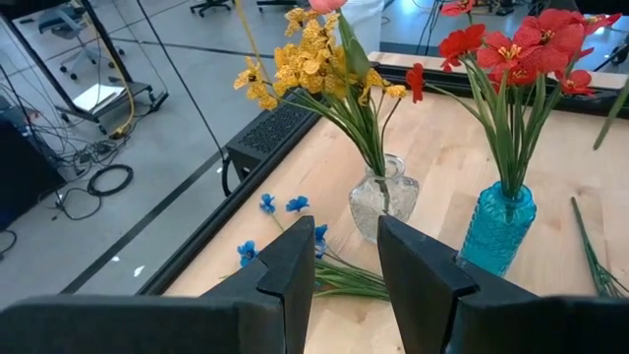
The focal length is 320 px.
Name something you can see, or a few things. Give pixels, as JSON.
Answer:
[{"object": "clear vase", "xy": [383, 201]}]

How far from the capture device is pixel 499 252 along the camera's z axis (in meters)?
0.335

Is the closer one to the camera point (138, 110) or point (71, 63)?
point (138, 110)

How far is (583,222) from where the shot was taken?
42.9cm

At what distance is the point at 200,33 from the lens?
4.147 m

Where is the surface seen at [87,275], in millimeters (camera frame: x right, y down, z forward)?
(-1127, 470, 1550)

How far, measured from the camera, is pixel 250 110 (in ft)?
8.458

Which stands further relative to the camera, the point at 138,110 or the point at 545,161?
the point at 138,110

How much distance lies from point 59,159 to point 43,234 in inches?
25.76

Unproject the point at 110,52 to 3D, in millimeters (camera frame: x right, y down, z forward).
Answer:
(-1828, -1130, 2792)

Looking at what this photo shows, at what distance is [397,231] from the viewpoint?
0.090m

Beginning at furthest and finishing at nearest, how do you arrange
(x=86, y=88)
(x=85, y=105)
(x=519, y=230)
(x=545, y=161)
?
(x=86, y=88), (x=85, y=105), (x=545, y=161), (x=519, y=230)

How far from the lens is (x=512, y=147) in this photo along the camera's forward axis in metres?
0.276

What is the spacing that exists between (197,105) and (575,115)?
262.5cm

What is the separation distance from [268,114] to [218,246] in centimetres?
95.0

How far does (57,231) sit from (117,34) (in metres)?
3.024

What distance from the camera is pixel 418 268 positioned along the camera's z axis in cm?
7.4

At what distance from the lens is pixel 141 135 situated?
250.5 centimetres
